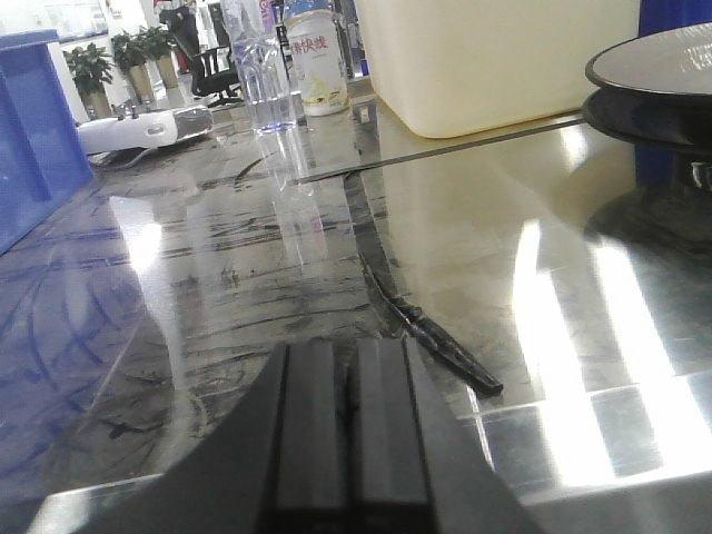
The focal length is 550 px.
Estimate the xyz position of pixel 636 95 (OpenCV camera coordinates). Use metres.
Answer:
(0.155, -0.078, 0.293)

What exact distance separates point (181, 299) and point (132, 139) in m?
0.387

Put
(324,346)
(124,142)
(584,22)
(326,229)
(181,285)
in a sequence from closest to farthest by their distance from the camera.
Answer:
(324,346), (181,285), (326,229), (584,22), (124,142)

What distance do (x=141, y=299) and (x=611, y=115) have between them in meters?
0.306

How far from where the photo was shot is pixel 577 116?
0.512m

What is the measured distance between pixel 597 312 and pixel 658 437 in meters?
0.075

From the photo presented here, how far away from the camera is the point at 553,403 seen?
7.97 inches

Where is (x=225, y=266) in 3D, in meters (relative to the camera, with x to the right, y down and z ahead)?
(-0.079, 0.017, 0.368)

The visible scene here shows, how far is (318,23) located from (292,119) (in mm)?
122

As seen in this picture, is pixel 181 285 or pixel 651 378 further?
pixel 181 285

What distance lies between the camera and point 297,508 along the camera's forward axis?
72mm

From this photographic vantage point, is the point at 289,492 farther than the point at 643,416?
No

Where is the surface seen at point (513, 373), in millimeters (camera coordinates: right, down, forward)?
(68, 53, 221)

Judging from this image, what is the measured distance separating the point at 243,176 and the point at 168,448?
0.367 metres

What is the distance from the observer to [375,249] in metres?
0.346

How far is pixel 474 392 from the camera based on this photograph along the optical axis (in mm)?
214

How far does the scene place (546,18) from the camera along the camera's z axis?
1.566 feet

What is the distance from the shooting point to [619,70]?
14.38 inches

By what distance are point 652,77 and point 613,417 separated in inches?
10.56

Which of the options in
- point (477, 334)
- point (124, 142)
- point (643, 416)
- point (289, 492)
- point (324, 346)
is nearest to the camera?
point (289, 492)

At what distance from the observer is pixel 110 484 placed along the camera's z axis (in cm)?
21.0

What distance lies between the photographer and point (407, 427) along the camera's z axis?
0.086m

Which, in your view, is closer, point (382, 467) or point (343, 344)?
point (382, 467)
